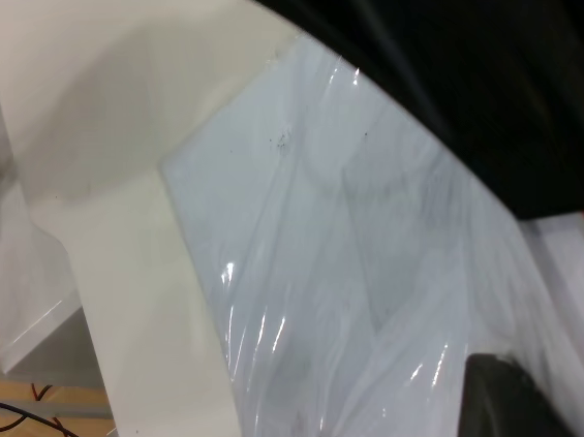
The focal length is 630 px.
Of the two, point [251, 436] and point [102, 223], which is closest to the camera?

point [251, 436]

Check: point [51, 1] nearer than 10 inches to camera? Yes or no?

no

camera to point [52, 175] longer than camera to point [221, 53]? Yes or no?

yes

